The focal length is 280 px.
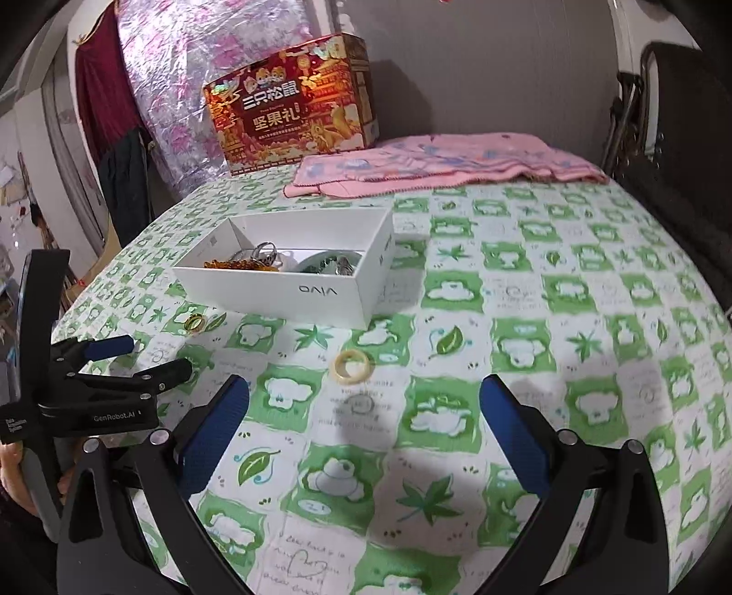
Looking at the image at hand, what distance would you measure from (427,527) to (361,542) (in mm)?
30

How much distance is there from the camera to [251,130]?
556 millimetres

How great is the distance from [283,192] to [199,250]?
18.8cm

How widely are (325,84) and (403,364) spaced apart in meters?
0.565

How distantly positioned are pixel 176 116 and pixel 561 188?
1.093m

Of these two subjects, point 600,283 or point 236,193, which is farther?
point 236,193

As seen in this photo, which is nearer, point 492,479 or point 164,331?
point 492,479

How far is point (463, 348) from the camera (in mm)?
163

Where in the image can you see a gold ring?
[193,323]

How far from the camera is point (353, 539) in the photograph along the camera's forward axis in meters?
0.093

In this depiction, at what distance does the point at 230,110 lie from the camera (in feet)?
1.713

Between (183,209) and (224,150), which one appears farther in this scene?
(224,150)

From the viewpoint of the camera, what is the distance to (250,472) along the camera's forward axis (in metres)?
0.124

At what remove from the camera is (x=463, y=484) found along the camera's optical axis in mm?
105

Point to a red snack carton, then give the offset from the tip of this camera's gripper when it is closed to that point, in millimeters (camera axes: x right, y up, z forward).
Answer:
(293, 101), offset (-153, 467, 357)

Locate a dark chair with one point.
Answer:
(677, 137)

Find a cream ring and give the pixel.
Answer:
[352,365]

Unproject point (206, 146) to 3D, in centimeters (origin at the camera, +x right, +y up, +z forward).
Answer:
(-51.8, 50.6, 72.2)

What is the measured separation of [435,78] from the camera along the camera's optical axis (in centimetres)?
53.8

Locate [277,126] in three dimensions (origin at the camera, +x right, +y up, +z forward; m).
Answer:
(-0.198, 0.398, 0.537)

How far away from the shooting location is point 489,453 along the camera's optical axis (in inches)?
4.47

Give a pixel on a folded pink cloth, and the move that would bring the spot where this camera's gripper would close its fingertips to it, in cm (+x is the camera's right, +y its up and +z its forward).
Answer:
[439, 160], offset (12.1, 26.0, 27.3)

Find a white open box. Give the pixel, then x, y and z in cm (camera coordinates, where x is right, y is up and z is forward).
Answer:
(293, 286), at (-4.6, 0.9, 17.9)
